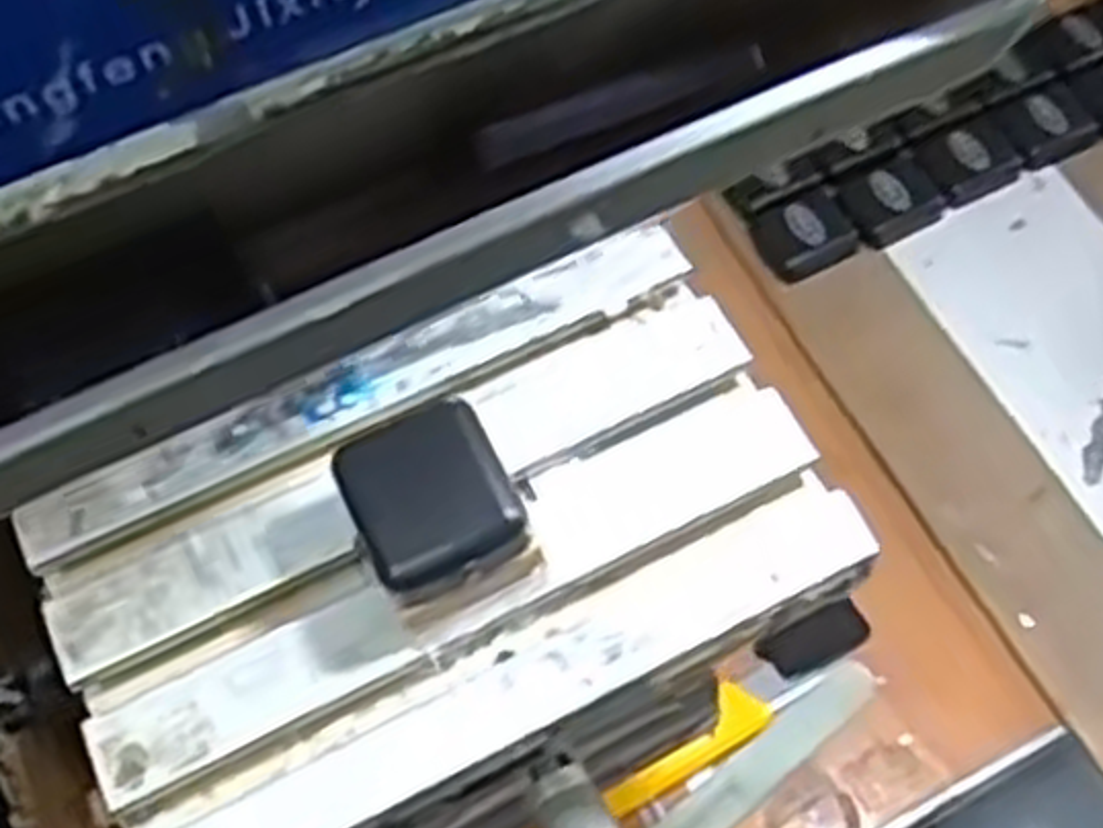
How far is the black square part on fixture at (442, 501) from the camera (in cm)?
34.9
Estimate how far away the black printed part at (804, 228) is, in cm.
68.8
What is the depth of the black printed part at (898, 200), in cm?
69.8
